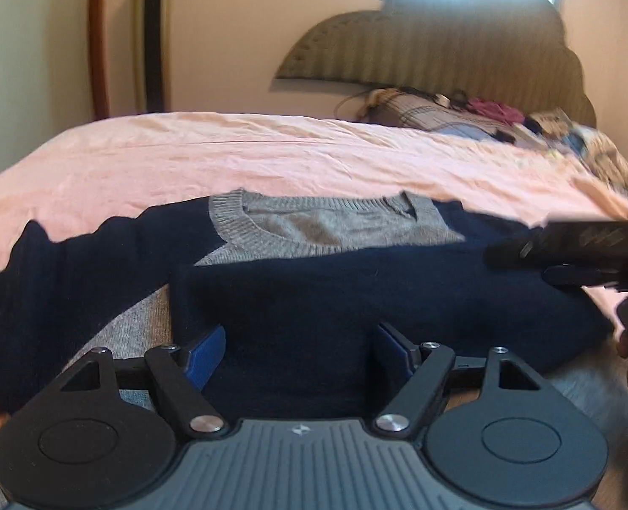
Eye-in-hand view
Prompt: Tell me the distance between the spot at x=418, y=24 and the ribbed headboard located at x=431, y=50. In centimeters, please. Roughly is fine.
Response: 12

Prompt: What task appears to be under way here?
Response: A garment appears to be being folded.

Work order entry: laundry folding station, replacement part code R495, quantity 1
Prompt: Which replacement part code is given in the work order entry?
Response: R495

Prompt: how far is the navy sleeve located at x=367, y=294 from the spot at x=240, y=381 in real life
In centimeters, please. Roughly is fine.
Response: 7

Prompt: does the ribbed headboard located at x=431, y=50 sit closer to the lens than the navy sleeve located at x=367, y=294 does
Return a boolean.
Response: false

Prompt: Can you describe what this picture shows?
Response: A navy and grey sweater lies partly folded on a bed in front of a dark gripper, with a pile of assorted fabric items near the headboard.

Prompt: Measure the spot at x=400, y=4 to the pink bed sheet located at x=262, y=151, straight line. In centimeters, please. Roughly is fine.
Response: 113

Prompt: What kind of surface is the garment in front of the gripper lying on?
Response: A bed with a pink sheet

